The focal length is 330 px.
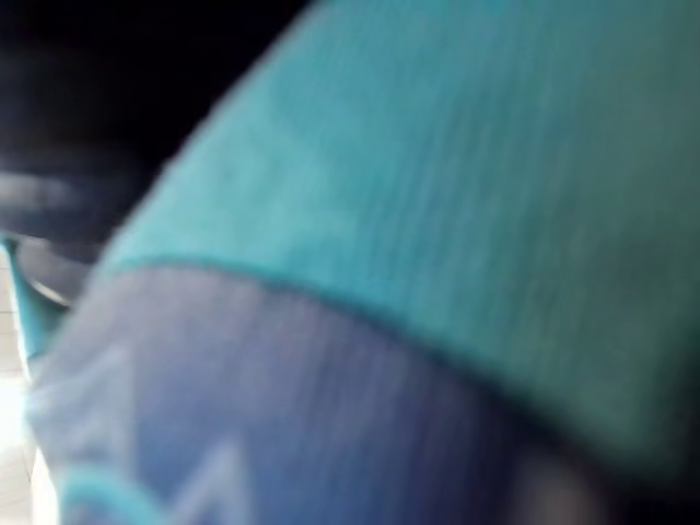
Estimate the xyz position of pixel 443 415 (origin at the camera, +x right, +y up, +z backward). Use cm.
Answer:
(2.1, -2.8, -6.7)

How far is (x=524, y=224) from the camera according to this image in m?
0.07

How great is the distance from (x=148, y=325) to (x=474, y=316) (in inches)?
2.85

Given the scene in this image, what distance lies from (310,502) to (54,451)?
2.35 inches

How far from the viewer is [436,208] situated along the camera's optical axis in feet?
0.24

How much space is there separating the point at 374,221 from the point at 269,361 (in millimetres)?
39

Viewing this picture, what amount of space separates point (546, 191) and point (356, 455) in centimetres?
6.8

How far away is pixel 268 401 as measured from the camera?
69 millimetres

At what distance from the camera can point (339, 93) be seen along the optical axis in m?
0.08

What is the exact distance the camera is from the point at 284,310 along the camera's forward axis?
2.89 inches

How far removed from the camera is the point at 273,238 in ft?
0.25

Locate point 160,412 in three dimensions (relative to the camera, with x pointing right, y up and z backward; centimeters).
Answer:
(-3.9, -3.0, -7.2)

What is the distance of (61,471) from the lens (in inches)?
2.87

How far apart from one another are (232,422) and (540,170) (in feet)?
0.28

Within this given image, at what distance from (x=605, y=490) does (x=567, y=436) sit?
0.01m

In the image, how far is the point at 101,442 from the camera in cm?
7.3

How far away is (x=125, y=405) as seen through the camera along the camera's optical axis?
7.3 cm

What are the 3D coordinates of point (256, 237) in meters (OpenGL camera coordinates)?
(-0.019, 0.008, -0.077)
